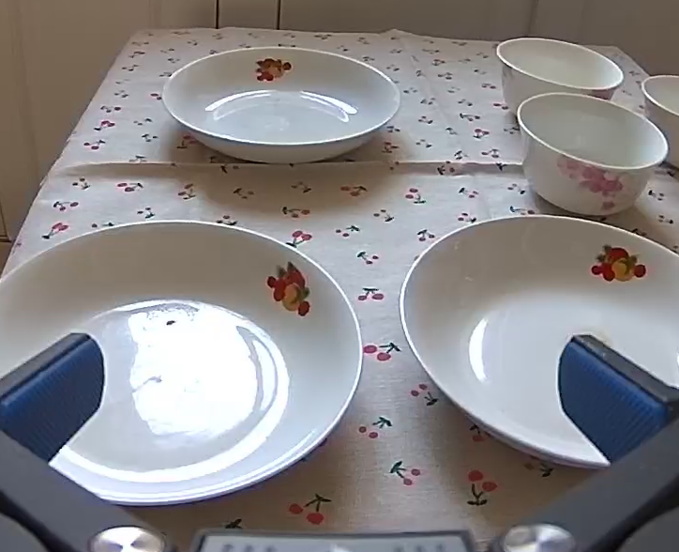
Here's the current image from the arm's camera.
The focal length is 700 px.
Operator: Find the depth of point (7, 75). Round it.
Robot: 37 in
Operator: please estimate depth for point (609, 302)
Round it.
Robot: 15 in
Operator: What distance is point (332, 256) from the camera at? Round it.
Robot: 16 in
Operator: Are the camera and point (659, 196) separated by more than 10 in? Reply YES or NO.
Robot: YES
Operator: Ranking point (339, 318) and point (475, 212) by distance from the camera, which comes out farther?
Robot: point (475, 212)
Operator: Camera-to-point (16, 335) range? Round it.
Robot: 12 in
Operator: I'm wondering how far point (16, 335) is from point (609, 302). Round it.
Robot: 12 in
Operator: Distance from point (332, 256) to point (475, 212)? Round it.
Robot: 4 in
